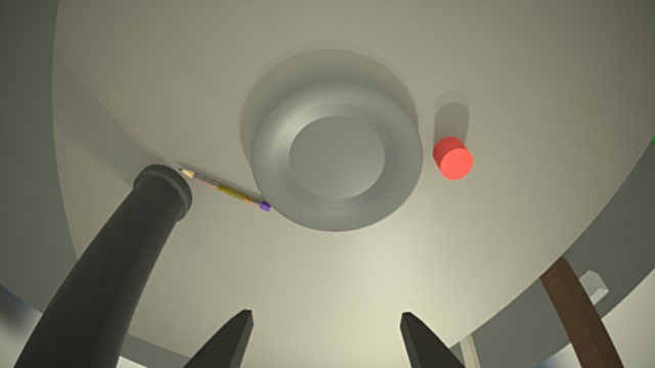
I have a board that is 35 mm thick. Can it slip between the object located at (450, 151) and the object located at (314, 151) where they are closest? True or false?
False
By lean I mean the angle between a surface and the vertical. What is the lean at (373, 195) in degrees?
68 deg
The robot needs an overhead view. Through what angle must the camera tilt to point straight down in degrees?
34 deg
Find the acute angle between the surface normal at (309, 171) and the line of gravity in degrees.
0 deg
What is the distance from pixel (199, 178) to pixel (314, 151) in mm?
154 mm
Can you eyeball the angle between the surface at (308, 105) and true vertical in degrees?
68 deg
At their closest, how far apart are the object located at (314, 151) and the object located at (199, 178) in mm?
15 mm
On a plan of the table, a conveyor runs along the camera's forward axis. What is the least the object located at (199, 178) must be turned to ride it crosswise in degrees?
28 deg
